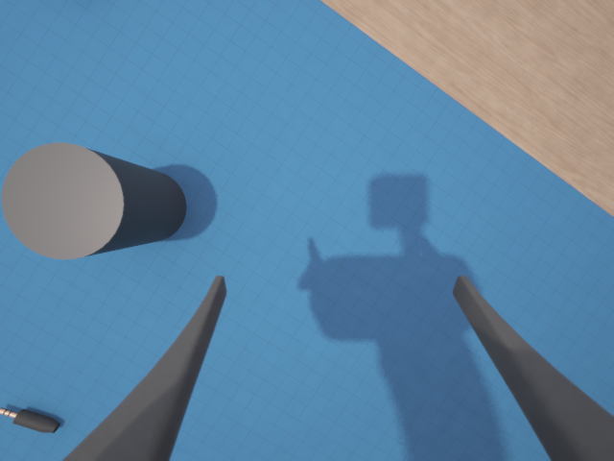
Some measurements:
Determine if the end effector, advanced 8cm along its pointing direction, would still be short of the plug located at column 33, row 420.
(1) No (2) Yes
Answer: 1
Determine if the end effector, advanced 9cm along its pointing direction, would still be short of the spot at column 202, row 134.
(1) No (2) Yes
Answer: 2
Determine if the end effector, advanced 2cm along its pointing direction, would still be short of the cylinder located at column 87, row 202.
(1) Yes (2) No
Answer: 1
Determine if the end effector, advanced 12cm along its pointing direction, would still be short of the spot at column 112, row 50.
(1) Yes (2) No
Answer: 1
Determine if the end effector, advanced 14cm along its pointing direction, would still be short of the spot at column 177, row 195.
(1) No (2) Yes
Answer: 1
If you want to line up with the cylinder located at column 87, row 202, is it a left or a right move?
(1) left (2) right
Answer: 1
